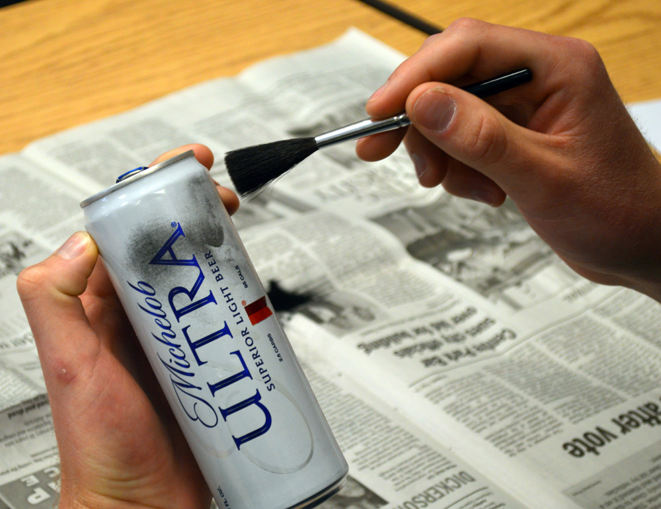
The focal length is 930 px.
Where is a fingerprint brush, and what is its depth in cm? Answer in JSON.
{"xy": [296, 151], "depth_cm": 43.8}
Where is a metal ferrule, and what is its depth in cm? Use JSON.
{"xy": [361, 129], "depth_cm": 43.1}
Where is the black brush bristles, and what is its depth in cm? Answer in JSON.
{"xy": [266, 162], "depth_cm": 44.2}
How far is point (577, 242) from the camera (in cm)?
46.3
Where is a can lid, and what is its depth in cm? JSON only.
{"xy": [135, 176], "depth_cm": 36.7}
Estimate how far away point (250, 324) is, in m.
0.376
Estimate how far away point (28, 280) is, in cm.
39.1
